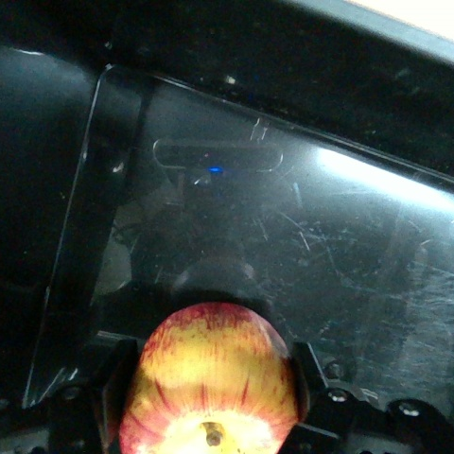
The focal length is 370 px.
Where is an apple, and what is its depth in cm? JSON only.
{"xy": [211, 390], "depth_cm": 12.1}
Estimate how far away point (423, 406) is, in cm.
10.4
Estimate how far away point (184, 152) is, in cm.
16.6
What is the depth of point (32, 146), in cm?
13.1
